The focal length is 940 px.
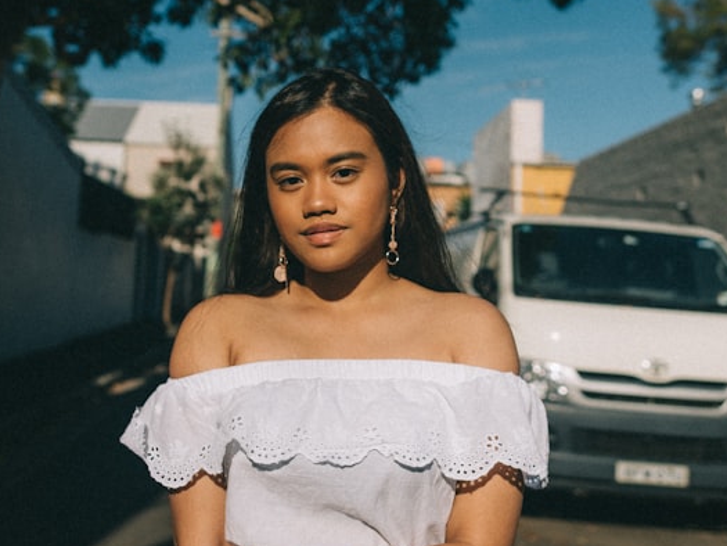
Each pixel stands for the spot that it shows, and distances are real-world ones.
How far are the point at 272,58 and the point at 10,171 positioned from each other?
6.20 m

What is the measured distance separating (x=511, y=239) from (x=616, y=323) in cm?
123

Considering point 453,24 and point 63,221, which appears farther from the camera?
point 63,221

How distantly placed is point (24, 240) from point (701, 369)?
11.5m

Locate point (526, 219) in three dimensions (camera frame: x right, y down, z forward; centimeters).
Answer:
(126, -42, 730)

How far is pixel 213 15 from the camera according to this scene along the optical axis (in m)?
8.56

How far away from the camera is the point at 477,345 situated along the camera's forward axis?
5.15 ft

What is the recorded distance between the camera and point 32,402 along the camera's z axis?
979 centimetres

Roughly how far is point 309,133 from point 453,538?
2.32ft

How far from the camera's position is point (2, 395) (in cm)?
1027

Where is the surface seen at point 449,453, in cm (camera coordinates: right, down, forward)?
(13, 28, 148)

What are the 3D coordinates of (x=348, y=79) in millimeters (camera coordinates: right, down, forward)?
(-28, -357, 1711)

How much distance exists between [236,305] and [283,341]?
114mm

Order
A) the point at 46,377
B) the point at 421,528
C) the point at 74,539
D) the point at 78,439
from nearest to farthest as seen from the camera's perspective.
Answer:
the point at 421,528
the point at 74,539
the point at 78,439
the point at 46,377

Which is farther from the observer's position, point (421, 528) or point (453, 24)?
point (453, 24)

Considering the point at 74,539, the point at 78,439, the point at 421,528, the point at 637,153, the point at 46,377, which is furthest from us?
the point at 637,153

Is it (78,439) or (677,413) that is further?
(78,439)

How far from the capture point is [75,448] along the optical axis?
8.47m

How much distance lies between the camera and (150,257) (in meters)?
28.3

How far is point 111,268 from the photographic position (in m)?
22.1

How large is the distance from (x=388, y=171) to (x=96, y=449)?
24.0 feet

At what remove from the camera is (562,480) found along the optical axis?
234 inches

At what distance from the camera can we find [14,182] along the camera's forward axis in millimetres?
13843
